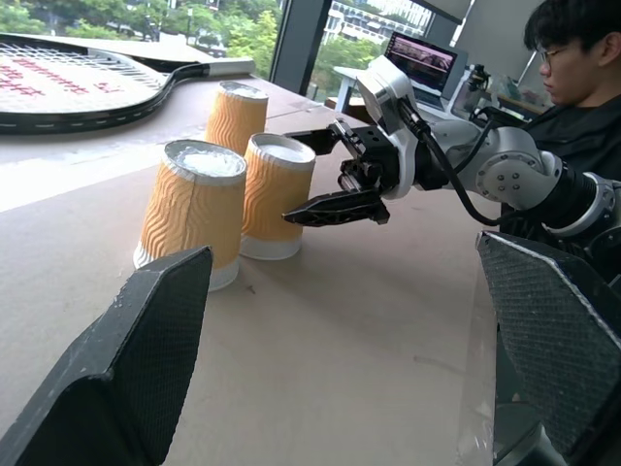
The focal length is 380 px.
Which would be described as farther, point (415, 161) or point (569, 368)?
point (415, 161)

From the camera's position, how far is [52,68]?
18.47 inches

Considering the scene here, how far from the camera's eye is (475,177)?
34.6 cm

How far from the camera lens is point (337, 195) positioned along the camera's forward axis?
0.307 meters

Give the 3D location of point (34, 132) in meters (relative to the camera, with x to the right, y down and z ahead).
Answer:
(-0.263, -0.097, 0.360)

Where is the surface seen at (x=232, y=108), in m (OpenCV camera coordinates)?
(-0.080, -0.128, 0.390)

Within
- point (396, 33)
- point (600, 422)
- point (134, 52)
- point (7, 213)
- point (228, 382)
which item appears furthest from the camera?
point (396, 33)

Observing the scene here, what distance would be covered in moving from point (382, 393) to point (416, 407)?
2.2cm

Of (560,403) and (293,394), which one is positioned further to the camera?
(293,394)

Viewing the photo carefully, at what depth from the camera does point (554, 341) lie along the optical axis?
0.071 metres

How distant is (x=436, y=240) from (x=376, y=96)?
0.652 ft

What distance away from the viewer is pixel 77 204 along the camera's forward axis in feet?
0.970

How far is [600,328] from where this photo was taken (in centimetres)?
6.2

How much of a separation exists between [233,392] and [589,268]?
182 mm

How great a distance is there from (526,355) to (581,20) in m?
1.028

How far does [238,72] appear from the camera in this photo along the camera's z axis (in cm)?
78.2

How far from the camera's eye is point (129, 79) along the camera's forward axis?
0.525 m
